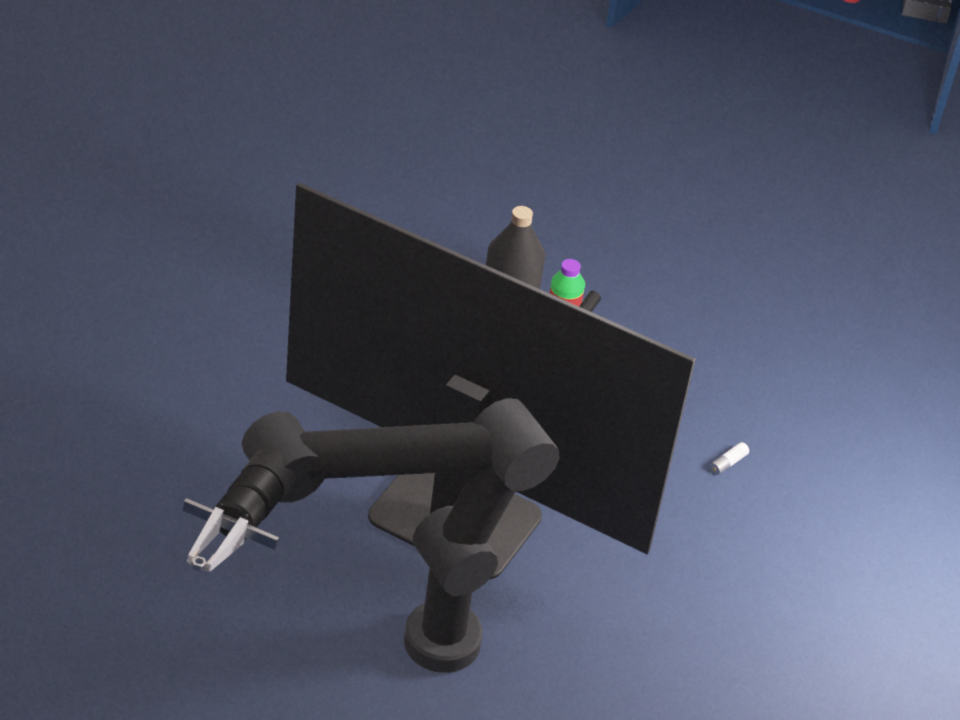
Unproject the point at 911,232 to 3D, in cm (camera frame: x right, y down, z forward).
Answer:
(76.3, -22.5, 362.3)

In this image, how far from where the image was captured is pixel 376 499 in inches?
119.12

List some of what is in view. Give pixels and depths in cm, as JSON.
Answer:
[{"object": "battery", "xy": [729, 458], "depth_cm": 313.5}]

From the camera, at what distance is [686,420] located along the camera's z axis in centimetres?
321.5

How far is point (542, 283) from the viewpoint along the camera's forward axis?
3420 millimetres

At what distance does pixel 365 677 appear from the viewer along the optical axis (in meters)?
2.784

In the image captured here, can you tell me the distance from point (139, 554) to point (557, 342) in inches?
27.07

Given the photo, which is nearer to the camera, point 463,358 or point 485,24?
point 463,358

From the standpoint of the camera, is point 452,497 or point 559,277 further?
point 559,277

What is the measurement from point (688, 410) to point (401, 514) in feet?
1.719

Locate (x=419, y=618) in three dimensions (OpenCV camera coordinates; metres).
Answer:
(-0.083, 0.356, 2.824)

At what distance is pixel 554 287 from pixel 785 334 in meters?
0.405

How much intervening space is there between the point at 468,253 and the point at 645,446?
824mm

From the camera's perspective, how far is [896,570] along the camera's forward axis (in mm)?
3028

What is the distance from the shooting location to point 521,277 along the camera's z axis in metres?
3.086

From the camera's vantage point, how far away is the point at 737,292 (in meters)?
3.455

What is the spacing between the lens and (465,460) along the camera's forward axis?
260.0cm

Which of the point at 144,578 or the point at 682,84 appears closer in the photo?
the point at 144,578
